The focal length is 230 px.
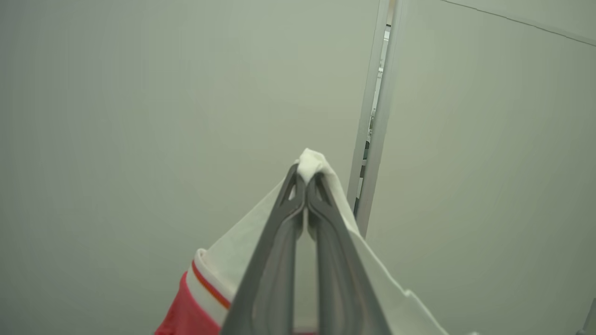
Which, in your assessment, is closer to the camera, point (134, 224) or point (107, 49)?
point (107, 49)

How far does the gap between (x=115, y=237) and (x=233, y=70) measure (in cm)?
43.0

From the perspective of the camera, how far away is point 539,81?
46.8cm

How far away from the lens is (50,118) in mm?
415

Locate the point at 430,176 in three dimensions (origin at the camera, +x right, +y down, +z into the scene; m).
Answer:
(0.290, 0.037, 0.490)

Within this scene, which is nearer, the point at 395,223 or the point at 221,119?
the point at 221,119

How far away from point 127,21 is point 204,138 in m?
0.255

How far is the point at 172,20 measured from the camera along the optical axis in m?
0.412

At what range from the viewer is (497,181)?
1.630 feet

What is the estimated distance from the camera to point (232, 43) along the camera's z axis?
1.401 ft

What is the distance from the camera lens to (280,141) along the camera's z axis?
0.462m

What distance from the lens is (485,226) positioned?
511mm

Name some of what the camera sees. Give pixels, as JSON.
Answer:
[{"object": "garment", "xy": [321, 165]}]

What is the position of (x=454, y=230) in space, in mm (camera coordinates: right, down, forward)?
(359, 163, 510)

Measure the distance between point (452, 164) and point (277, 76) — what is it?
16.41 inches

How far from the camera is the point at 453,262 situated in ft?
1.712

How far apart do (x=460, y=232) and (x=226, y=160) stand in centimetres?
54.7
